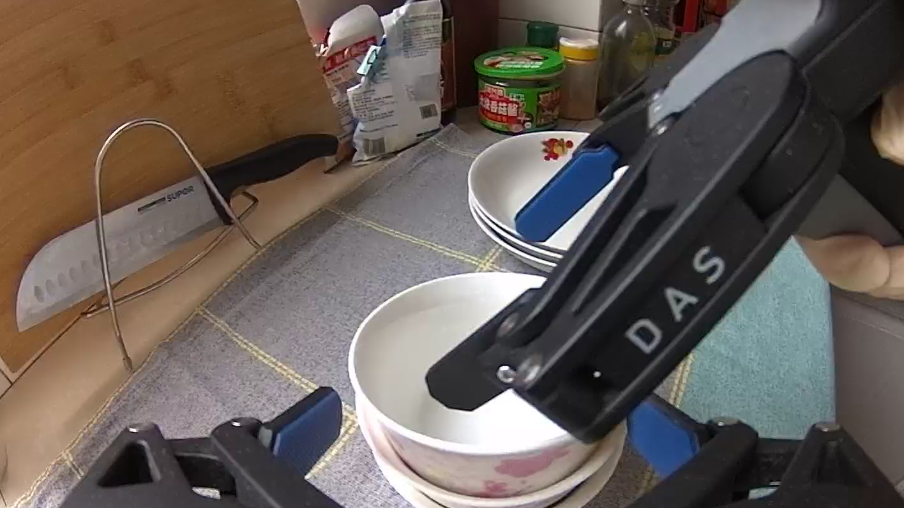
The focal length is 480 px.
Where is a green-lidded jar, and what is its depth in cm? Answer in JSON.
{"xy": [520, 80], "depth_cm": 47.4}
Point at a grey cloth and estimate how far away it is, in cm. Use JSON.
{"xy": [272, 337], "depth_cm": 29.4}
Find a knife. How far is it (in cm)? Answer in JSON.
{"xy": [151, 228], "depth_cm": 26.9}
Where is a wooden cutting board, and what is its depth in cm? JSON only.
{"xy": [172, 20], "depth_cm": 26.1}
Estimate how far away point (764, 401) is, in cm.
25.3
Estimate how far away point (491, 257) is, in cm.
35.7
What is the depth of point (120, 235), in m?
0.249
